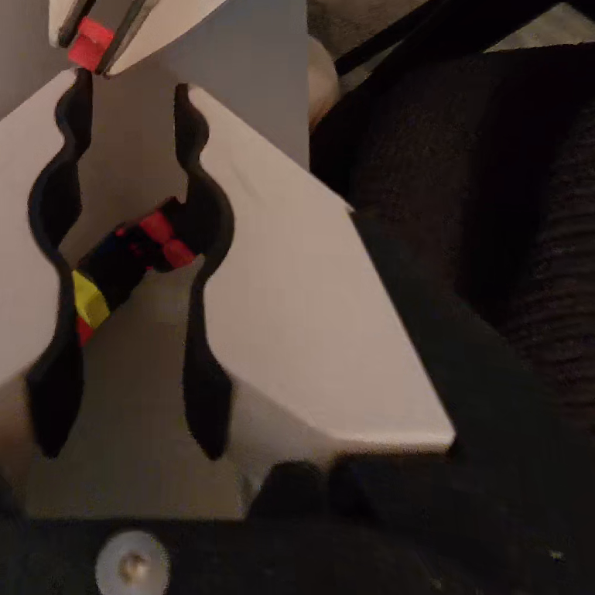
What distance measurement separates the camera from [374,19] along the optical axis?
5.370 feet

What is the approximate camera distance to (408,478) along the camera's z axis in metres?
0.071

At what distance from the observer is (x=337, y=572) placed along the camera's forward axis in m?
0.059

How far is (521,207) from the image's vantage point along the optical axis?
23.6 cm

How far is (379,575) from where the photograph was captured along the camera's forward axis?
0.197 feet
